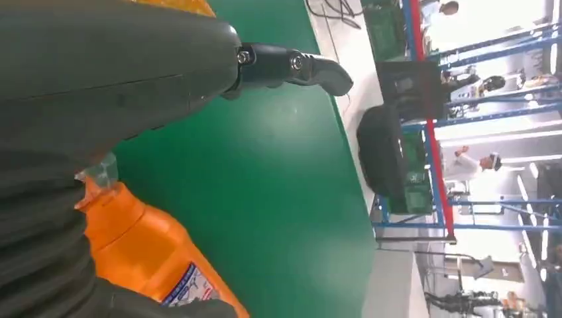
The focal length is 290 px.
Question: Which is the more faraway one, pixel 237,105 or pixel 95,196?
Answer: pixel 237,105

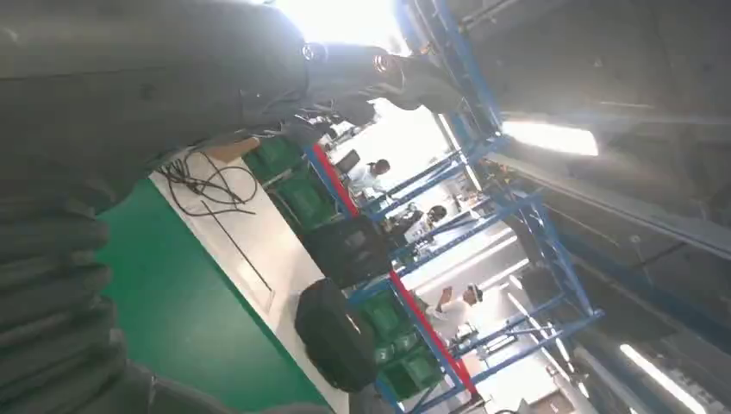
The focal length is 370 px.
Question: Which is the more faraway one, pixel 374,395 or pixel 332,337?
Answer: pixel 374,395

